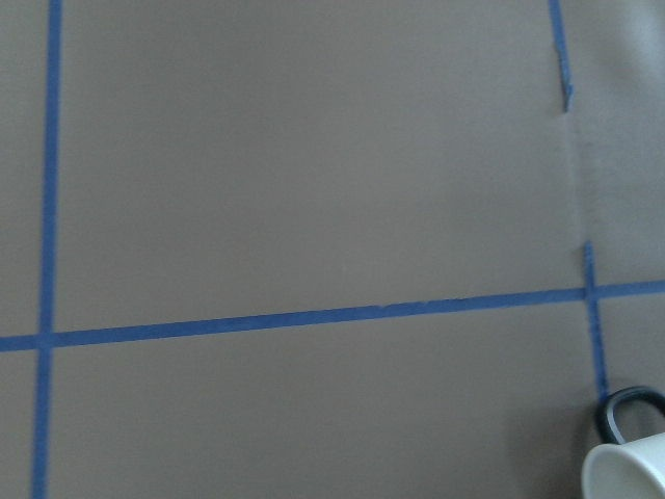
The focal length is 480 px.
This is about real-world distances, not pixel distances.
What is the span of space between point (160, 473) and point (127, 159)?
22.3 centimetres

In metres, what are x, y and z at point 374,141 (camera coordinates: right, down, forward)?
(0.033, -0.087, 0.382)

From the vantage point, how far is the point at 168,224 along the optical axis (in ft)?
1.161

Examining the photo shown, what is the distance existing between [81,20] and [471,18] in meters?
0.313

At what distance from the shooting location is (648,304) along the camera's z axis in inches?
15.31

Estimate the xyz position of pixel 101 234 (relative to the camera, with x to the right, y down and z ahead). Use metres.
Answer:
(-0.166, -0.013, 0.347)

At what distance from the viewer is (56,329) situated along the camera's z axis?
33.3 centimetres

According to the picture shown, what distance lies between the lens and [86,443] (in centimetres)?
32.5

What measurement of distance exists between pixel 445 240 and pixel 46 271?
29.2cm

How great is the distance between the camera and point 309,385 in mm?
348

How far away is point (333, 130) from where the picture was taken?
14.96 inches

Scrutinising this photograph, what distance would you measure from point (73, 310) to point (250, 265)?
0.126 meters

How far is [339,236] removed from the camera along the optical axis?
368 mm

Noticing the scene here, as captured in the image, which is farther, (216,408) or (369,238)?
(369,238)

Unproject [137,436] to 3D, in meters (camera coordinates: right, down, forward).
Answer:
(-0.133, 0.125, 0.329)

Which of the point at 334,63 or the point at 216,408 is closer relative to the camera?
the point at 216,408

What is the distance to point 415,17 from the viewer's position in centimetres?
40.2

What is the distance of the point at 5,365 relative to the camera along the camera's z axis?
1.069 ft

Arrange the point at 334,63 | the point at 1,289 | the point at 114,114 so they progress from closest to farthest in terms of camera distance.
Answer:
the point at 1,289 < the point at 114,114 < the point at 334,63

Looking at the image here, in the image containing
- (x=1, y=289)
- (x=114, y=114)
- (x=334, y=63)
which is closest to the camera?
(x=1, y=289)

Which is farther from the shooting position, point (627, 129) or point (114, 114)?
point (627, 129)

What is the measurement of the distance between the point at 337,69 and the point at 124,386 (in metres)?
0.286

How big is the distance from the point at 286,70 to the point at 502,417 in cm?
31.5
